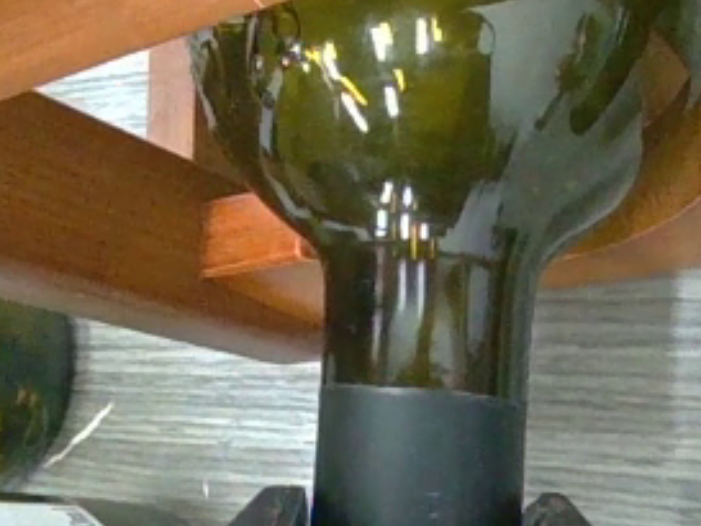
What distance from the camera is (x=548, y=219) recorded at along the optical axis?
132 mm

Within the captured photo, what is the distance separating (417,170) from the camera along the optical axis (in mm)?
125

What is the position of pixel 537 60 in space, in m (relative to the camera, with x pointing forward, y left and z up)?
(0.124, -0.021, 0.022)

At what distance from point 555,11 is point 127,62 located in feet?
0.592

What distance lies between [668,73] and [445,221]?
1.50 inches

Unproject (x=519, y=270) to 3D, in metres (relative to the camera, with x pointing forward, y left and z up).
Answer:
(0.131, -0.020, -0.001)

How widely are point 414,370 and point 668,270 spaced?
0.272 feet

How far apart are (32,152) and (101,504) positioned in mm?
80

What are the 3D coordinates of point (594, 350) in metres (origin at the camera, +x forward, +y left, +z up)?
(0.199, -0.045, -0.016)

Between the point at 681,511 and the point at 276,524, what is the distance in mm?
88

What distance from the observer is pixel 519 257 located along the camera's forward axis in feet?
0.430

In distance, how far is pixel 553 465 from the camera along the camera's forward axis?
0.199m

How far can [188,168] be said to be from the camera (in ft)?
0.657

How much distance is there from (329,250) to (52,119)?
6.3cm

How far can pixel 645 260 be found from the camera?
0.189m

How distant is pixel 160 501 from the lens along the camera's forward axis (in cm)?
24.9

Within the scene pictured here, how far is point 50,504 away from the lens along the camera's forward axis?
205 millimetres

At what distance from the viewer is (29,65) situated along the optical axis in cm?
11.5
